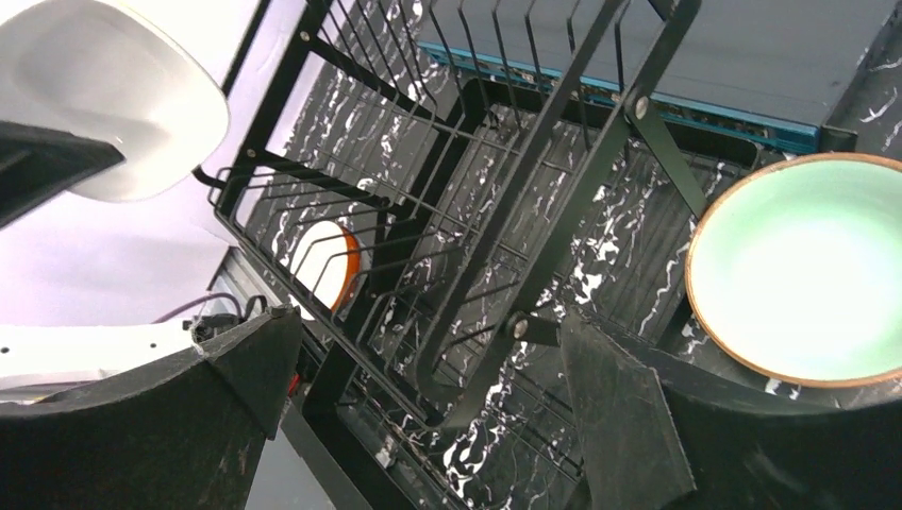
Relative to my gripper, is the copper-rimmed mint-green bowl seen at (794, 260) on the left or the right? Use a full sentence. In the photo, the copper-rimmed mint-green bowl seen at (794, 260) is found to the right of the gripper.
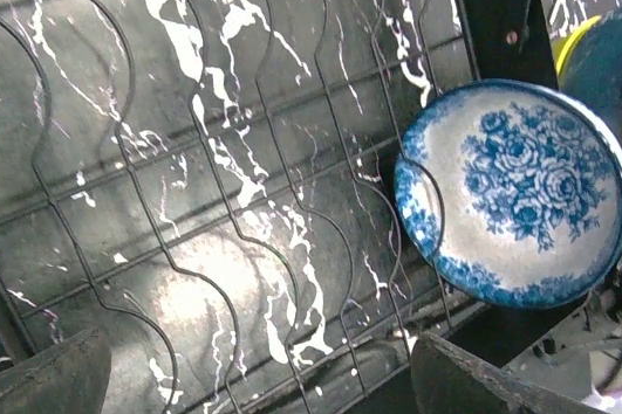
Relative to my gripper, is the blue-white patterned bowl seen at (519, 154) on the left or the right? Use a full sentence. In the photo, the blue-white patterned bowl seen at (519, 154) is found to the right of the gripper.
